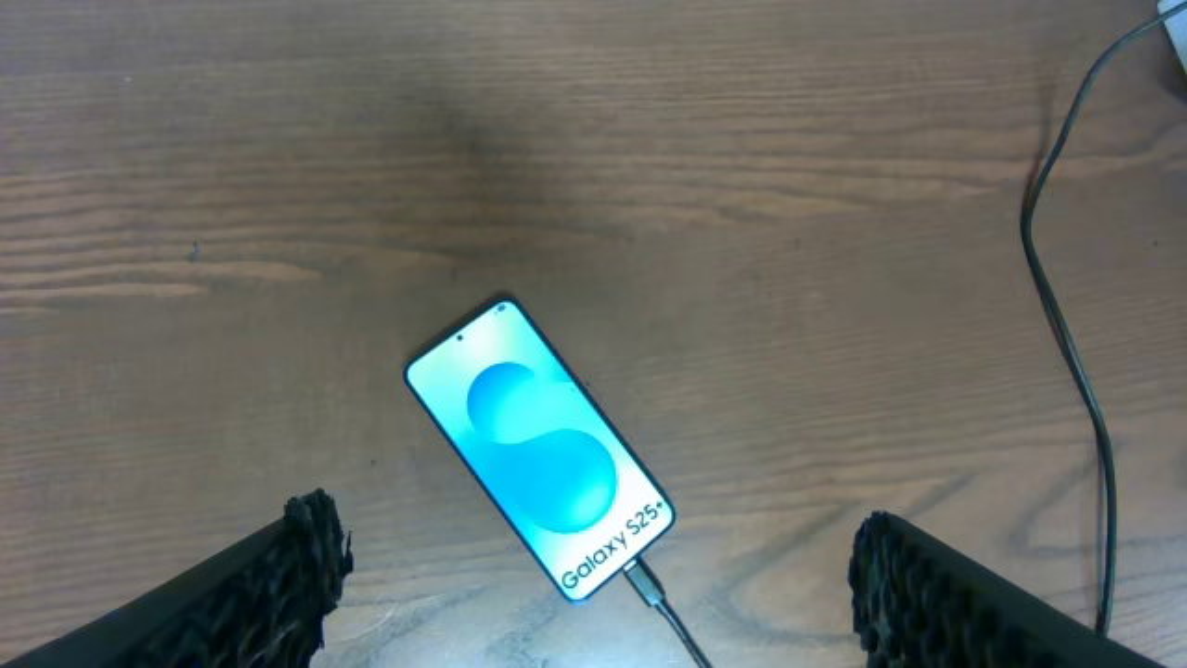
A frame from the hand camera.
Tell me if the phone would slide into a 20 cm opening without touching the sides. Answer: yes
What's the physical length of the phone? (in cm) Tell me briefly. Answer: It's about 15.8 cm long.
